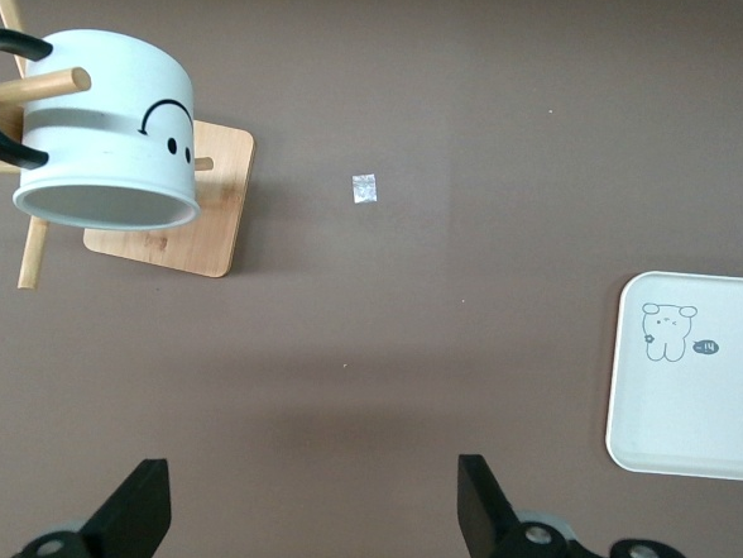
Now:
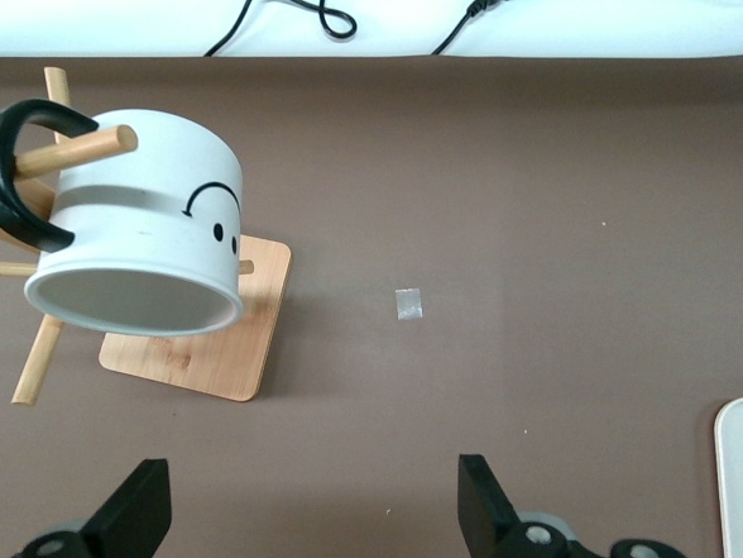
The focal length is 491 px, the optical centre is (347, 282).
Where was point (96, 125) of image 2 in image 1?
[51, 48]
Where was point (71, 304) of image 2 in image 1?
[53, 207]
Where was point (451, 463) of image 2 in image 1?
[398, 327]
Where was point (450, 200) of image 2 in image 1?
[406, 86]
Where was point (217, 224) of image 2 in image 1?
[171, 138]
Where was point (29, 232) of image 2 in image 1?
[8, 153]
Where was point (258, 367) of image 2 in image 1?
[228, 247]
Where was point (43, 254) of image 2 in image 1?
[23, 171]
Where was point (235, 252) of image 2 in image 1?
[189, 160]
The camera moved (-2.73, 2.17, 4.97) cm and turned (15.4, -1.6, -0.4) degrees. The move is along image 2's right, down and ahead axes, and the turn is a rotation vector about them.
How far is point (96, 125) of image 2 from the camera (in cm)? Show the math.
Match in image 1: (51, 48)
Lens distortion: small
Without the rotation = (51, 48) rotated by (-15.4, 1.6, 0.4) degrees = (94, 195)
Disparity in y = 195 - 125 = 70 px
Pixels from centre = 195 - 282 = -87 px
Depth = (focal length * move down - pixels from centre * move ahead) / disparity = (491 * 2.17 - (-87) * 4.97) / 70 = (1065.47 - (-432.39)) / 70 = 1497.86 / 70 = 21.4 cm
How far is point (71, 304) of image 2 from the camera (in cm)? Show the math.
Match in image 1: (53, 207)
Lens distortion: small
Without the rotation = (53, 207) rotated by (-15.4, 1.6, 0.4) degrees = (73, 338)
Disparity in y = 338 - 304 = 34 px
Pixels from centre = 338 - 282 = 56 px
Depth = (focal length * move down - pixels from centre * move ahead) / disparity = (491 * 2.17 - 56 * 4.97) / 34 = (1065.47 - 278.32) / 34 = 787.15 / 34 = 23.2 cm
